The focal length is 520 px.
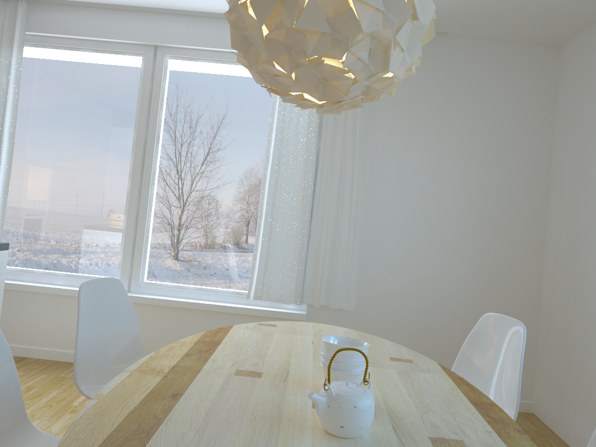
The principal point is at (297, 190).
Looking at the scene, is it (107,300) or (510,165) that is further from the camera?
(510,165)

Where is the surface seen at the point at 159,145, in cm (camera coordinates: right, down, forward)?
(-108, -36, 401)

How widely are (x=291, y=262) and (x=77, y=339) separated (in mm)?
1847

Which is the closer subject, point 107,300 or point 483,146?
point 107,300

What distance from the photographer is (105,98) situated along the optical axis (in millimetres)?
4043

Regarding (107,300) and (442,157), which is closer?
(107,300)

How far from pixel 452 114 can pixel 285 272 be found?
171 cm

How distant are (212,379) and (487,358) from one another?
1.37 m

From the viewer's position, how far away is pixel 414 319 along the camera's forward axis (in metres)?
3.79

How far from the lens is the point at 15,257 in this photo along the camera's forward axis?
13.1 feet

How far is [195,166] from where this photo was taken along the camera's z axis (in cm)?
399

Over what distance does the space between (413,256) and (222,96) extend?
1.90 metres

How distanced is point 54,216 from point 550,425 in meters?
3.89

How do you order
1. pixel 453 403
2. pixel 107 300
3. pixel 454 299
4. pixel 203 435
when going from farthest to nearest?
pixel 454 299, pixel 107 300, pixel 453 403, pixel 203 435

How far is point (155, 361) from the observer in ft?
5.68

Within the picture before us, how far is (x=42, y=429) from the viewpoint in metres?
2.72

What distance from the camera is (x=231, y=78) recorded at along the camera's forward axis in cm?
402

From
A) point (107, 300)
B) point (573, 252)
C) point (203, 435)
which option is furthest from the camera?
point (573, 252)

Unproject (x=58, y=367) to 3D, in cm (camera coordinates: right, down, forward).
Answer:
(-172, 127, 371)

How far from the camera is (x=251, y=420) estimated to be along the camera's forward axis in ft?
4.35

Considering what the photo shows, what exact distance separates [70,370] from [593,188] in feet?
12.2

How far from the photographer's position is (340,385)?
1333 millimetres

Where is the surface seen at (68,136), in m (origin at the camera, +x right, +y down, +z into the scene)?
(-1.79, -0.43, 4.04)
